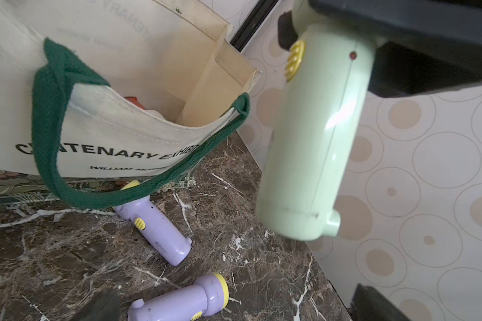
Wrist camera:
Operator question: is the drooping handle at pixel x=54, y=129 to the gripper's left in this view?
Yes
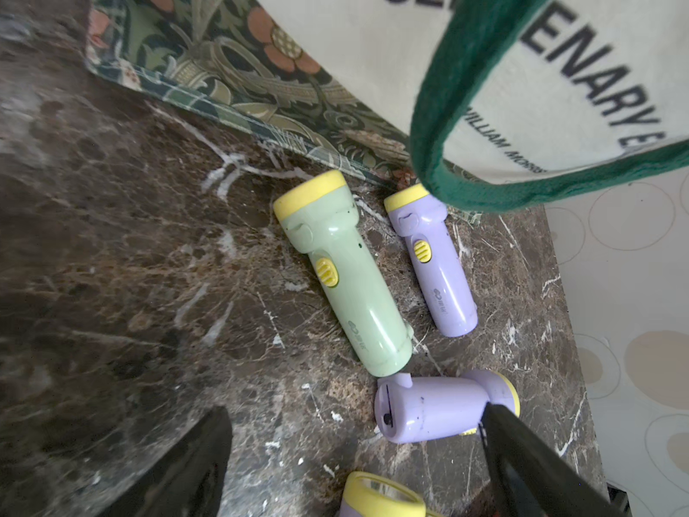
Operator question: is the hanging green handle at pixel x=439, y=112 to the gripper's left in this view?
No
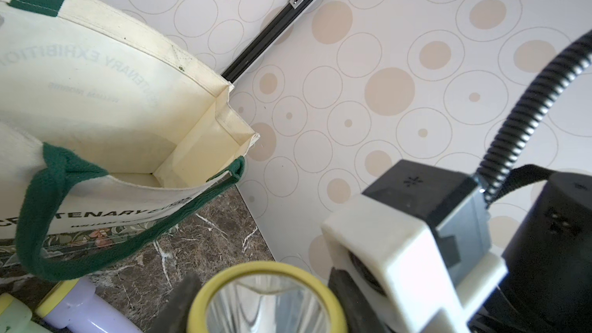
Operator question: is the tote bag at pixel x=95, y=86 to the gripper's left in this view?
Yes
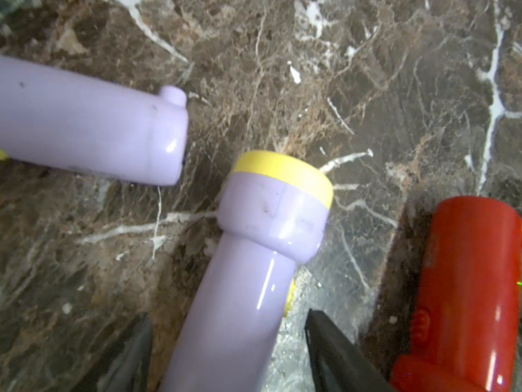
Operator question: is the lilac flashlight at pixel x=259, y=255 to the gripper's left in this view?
No
